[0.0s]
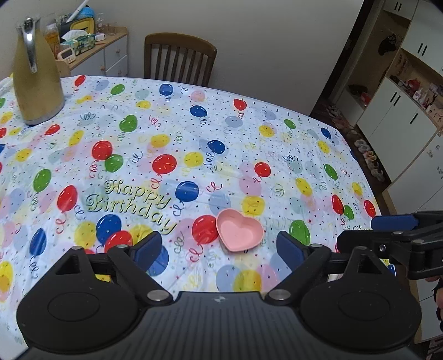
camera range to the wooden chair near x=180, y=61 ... 1.032m.
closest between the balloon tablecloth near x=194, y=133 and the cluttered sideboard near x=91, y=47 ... The balloon tablecloth.
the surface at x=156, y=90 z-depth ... 0.505m.
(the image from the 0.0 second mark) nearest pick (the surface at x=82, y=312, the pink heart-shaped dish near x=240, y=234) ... The surface at x=82, y=312.
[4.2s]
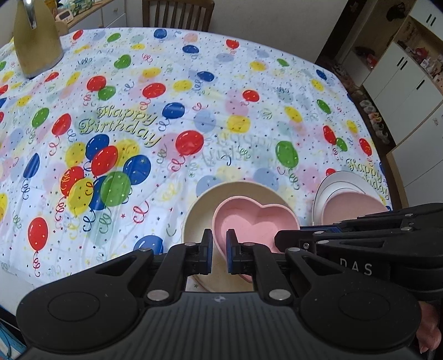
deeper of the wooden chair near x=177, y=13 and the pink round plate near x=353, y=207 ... The wooden chair.
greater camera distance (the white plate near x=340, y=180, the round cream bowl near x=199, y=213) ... The white plate.
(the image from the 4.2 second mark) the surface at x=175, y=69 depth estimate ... 0.390m.
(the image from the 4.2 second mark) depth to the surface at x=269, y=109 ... 0.383m.
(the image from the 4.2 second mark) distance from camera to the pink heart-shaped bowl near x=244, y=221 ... 0.165m.
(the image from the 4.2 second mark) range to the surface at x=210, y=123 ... 0.336m.
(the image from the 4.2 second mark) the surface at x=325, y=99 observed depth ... 0.459m.
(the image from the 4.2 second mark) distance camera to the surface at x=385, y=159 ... 1.571m.
